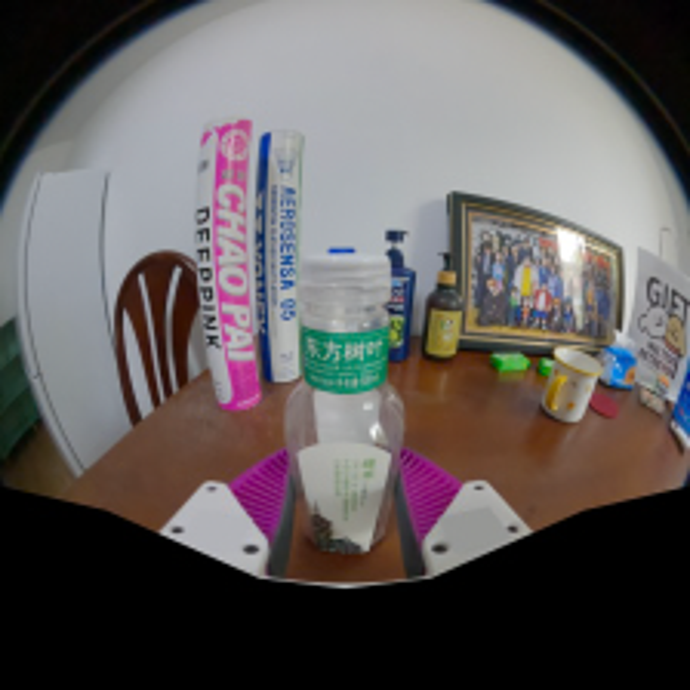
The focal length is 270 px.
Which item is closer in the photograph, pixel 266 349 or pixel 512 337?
pixel 266 349

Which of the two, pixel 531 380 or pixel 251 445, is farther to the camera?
pixel 531 380

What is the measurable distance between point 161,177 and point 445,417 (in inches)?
37.83

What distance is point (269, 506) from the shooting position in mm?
88

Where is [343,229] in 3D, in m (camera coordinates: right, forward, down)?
(-0.008, 0.584, -0.263)

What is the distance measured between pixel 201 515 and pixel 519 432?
35.5 centimetres

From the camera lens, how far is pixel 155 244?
63.3 centimetres

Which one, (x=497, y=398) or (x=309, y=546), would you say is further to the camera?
(x=497, y=398)

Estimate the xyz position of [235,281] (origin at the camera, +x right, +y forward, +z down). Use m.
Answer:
(-0.129, 0.289, -0.072)

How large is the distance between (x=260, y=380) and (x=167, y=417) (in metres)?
0.164

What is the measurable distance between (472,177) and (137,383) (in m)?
1.198

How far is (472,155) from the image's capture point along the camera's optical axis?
471 mm

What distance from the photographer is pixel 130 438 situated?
246 millimetres

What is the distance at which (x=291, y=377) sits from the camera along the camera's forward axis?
0.419 metres

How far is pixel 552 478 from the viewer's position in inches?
7.79

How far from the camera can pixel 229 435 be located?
0.946ft

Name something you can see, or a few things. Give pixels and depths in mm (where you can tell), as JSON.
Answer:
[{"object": "wooden chair", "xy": [152, 328], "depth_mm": 634}, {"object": "blue bottle", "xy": [401, 303], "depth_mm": 452}, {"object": "box", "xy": [663, 334]}, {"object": "clear plastic water bottle", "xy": [346, 377]}, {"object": "paper cup", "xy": [571, 383], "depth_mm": 266}, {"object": "brown table", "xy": [186, 448], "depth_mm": 256}]

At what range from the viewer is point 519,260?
0.492 meters
